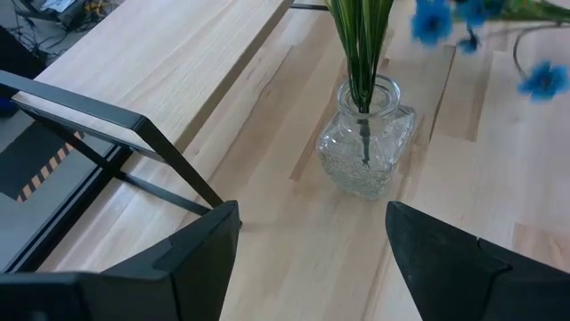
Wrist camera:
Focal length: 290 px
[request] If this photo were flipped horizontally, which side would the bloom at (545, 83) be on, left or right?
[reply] left
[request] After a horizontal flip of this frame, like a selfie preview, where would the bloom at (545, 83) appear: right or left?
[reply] left
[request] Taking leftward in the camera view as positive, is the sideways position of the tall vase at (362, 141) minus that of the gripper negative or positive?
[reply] negative
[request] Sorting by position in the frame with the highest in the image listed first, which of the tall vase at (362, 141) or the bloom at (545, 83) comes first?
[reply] the bloom
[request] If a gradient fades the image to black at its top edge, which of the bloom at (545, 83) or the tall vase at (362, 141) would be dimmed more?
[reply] the bloom
